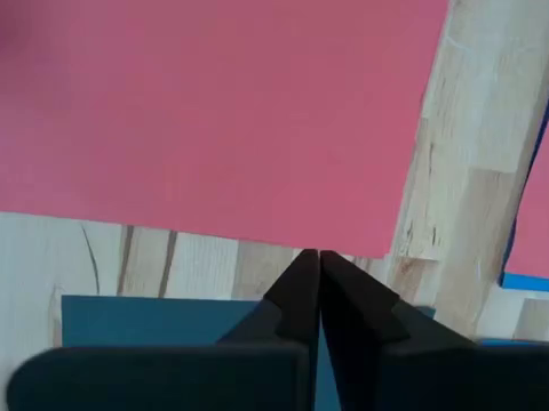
the spot at pixel (x=159, y=241) distance to camera	11.1 inches
the spot at pixel (x=512, y=112) camera distance	11.4 inches
depth separation the spot at pixel (x=380, y=343) to the spot at pixel (x=340, y=24)	8.1 inches
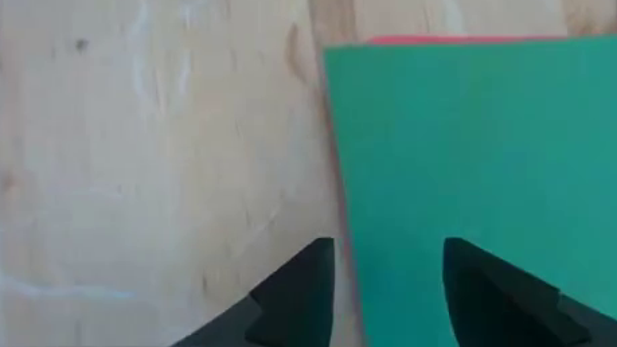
the spot at pixel (x=350, y=125) distance to camera	5.2 inches
the spot at pixel (x=459, y=283) camera distance	3.5 inches
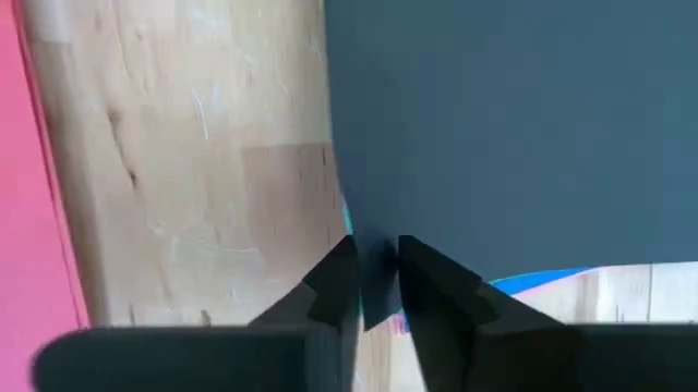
the spot at pixel (x=448, y=234) distance to camera	5.3 inches
the spot at pixel (x=194, y=162) camera distance	4.5 inches
